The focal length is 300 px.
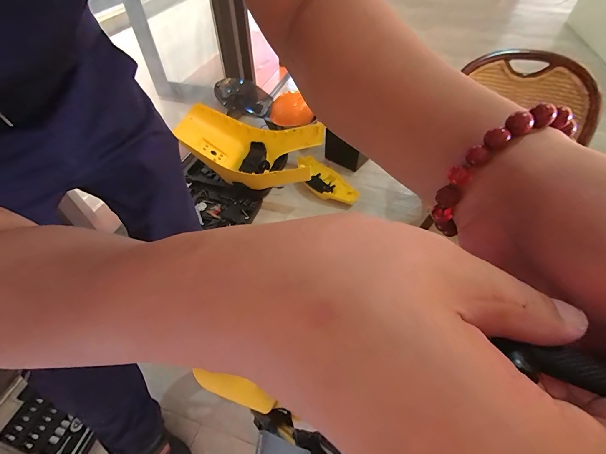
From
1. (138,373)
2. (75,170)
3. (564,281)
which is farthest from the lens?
(138,373)

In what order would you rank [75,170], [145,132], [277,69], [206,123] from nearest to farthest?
[75,170] → [145,132] → [206,123] → [277,69]

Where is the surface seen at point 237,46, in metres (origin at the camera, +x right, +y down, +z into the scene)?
(-0.346, -0.956, 1.570)

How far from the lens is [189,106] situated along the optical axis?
134.6cm

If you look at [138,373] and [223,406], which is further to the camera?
[223,406]

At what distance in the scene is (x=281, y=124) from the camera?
5.001 ft

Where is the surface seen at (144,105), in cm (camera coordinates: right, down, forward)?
(-27.4, -21.0, 51.2)

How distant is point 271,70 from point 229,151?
52.13 inches

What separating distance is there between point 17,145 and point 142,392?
610 mm

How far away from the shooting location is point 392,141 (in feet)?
0.575

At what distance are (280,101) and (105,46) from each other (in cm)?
111.6

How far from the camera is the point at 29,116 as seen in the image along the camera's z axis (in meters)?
0.377

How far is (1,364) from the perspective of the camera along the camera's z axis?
0.171m

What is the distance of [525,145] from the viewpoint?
12.6 cm

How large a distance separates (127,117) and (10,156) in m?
0.163

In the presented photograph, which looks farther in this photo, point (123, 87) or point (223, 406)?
point (223, 406)

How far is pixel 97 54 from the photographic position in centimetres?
44.2

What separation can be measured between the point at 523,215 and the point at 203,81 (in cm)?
179.4

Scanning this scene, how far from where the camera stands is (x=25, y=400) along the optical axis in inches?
34.07

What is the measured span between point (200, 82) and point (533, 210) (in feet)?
5.891

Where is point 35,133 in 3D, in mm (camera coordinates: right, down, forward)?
(-348, -121, 386)

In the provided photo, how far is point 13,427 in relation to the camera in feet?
2.716

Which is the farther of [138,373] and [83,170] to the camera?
[138,373]
